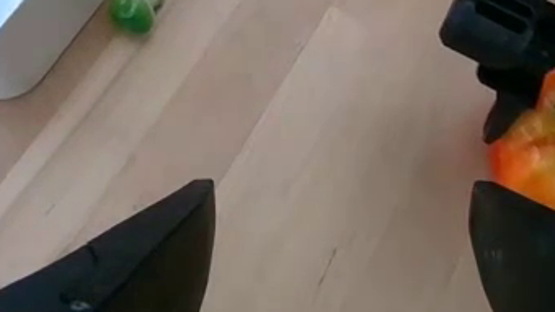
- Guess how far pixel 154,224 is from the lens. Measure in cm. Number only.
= 8.4
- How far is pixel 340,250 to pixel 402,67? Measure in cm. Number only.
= 11.9
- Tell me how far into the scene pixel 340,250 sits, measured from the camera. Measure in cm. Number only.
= 29.9
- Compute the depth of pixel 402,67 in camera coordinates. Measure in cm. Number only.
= 32.6
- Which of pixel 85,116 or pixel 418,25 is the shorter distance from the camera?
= pixel 85,116
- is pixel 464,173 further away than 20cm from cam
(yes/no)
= Yes.
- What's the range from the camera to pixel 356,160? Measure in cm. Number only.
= 31.0
